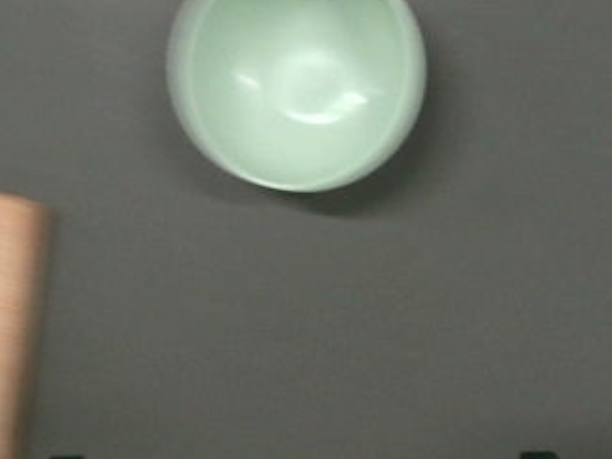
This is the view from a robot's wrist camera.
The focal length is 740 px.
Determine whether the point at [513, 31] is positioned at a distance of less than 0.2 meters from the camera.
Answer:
nope
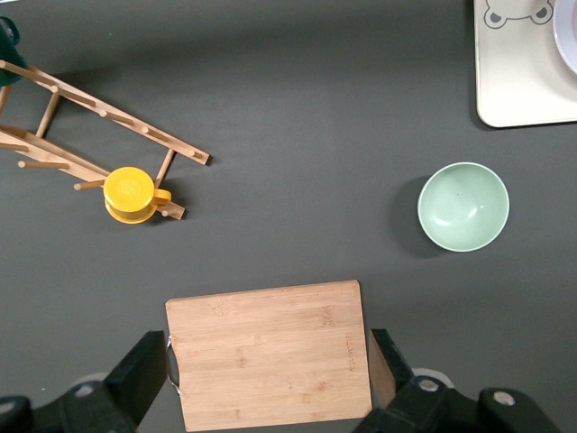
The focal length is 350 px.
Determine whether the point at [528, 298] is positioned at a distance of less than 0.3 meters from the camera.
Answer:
nope
